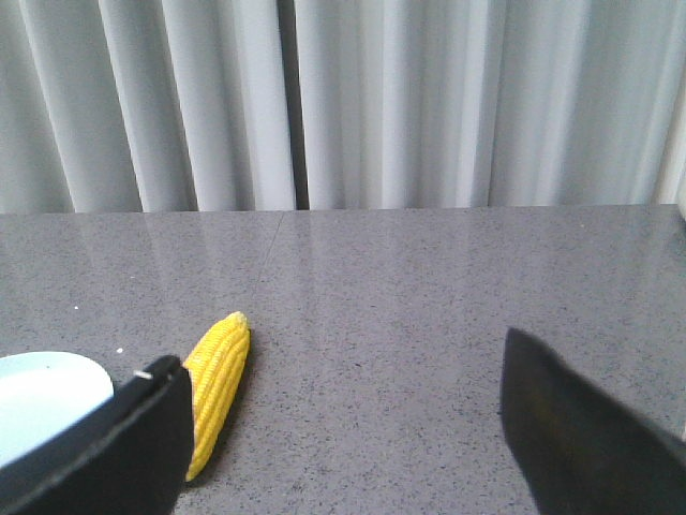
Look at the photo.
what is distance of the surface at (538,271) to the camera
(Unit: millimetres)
It's about 624 millimetres away.
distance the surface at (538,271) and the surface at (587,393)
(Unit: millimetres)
The distance is about 567 millimetres.
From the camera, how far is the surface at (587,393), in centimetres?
Looks like 9.0 centimetres.
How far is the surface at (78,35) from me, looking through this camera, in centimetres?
Depth: 73.5 centimetres.
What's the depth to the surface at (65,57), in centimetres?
Somewhere near 73.8 centimetres.
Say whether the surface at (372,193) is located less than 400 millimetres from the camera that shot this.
No.
